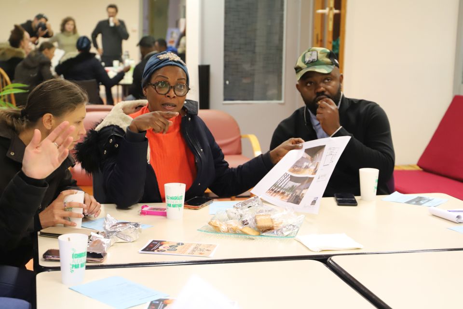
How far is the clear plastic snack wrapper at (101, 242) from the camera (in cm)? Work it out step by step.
Edge pixels: (87, 242), (112, 243)
Actual size across the view: about 6.8 cm
Apparent size = sqrt((112 - 87)^2 + (243 - 242)^2) = 25 px
Focal length: about 460 px
Distance from the camera = focal length * actual size / apparent size = 460 * 6.8 / 25 = 125.1 cm
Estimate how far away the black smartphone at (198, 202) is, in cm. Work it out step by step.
Edge pixels: (184, 203), (212, 202)
Actual size across the view: about 10.9 cm
Apparent size = sqrt((212 - 184)^2 + (203 - 202)^2) = 28 px
Distance from the camera = focal length * actual size / apparent size = 460 * 10.9 / 28 = 179.1 cm
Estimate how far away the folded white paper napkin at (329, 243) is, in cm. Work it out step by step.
Edge pixels: (295, 238), (362, 246)
Actual size across the view: about 19.8 cm
Apparent size = sqrt((362 - 295)^2 + (246 - 238)^2) = 67 px
Distance from the camera = focal length * actual size / apparent size = 460 * 19.8 / 67 = 135.9 cm
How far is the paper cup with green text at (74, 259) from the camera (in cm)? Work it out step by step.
Edge pixels: (72, 233), (76, 284)
Actual size across the view: about 11.9 cm
Apparent size = sqrt((76 - 72)^2 + (284 - 233)^2) = 51 px
Distance from the camera = focal length * actual size / apparent size = 460 * 11.9 / 51 = 107.3 cm
